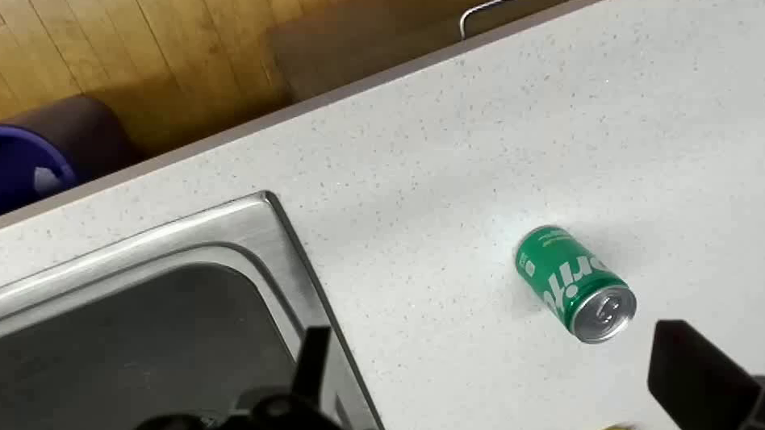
Prompt: So how far away from us is the can at pixel (589, 298) in this picture? [metres]
Response: ~0.440 metres

Prompt: Is the can at pixel (589, 298)'s width bigger than 0.1 metres?
Response: No

Prompt: how long is the thing, the can at pixel (589, 298)
[metres]
Response: ~0.112 metres

